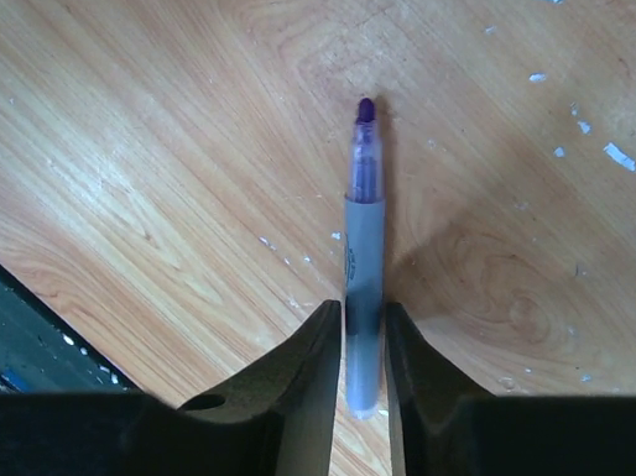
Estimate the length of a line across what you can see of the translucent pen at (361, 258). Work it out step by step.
Physical size ≈ 1.1 cm
Endpoints: (345, 258), (382, 258)
Apparent size = 382 - 345 = 37 px
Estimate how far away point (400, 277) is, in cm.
14.4
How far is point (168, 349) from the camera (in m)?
0.20
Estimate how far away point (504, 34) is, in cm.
10.6
